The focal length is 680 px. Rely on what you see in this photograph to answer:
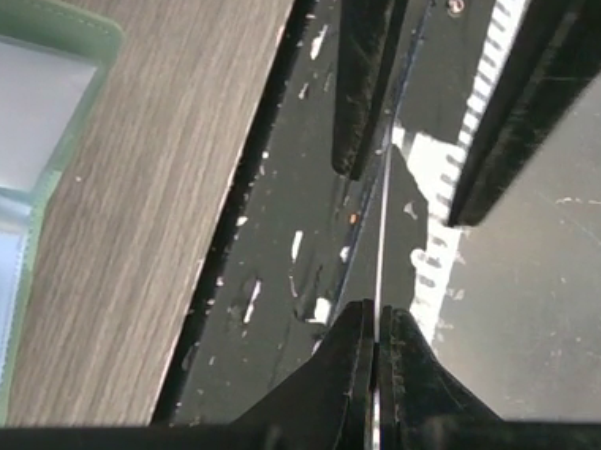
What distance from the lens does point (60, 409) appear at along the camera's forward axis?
0.262 meters

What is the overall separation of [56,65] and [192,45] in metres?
0.086

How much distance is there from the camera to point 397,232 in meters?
0.343

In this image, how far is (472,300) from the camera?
0.373 metres

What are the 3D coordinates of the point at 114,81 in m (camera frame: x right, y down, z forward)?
(-0.069, -0.055, 0.270)

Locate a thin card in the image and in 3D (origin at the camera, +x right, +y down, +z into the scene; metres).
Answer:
[385,218], at (0.043, -0.003, 0.339)

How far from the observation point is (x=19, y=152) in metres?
0.232

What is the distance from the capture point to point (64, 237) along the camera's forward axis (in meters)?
0.262

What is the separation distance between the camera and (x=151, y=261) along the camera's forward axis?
0.916 ft

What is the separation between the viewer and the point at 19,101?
0.216 metres

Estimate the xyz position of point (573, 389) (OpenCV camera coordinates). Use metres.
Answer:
(0.177, 0.107, 0.424)

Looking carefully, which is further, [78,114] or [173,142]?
[173,142]

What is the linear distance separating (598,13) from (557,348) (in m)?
0.367

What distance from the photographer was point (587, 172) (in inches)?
16.93

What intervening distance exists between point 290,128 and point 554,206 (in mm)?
193

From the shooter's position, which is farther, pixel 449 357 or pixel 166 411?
pixel 449 357

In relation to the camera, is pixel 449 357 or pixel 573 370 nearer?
pixel 449 357

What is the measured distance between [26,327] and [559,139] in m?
0.316
